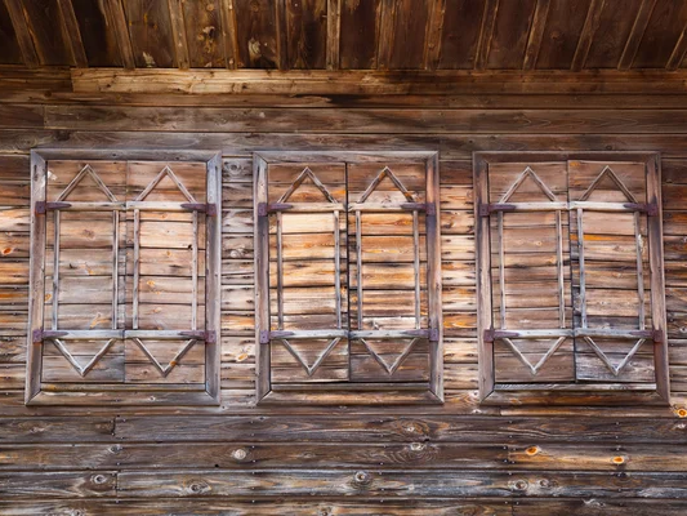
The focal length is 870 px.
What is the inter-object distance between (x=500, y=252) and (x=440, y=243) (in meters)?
0.45

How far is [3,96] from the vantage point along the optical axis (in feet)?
21.6

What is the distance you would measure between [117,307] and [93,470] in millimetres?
1181

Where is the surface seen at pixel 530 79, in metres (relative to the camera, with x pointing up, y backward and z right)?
(1.37, -6.68, 1.43)

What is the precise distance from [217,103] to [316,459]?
9.06ft

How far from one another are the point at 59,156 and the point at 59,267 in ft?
2.75

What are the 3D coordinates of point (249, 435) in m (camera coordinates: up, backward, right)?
(-1.29, -6.33, -0.68)

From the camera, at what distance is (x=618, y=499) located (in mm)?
6361

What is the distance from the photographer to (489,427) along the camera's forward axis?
21.0 ft

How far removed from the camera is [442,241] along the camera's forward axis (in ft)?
21.4

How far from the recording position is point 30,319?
630cm

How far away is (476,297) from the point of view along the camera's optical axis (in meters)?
6.49

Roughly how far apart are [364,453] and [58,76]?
11.9 feet

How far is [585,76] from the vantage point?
264 inches

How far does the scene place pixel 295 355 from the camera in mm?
6342

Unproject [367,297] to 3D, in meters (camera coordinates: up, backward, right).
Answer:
(-0.29, -6.41, 0.18)

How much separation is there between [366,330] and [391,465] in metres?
0.99

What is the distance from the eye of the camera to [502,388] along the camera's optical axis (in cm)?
635
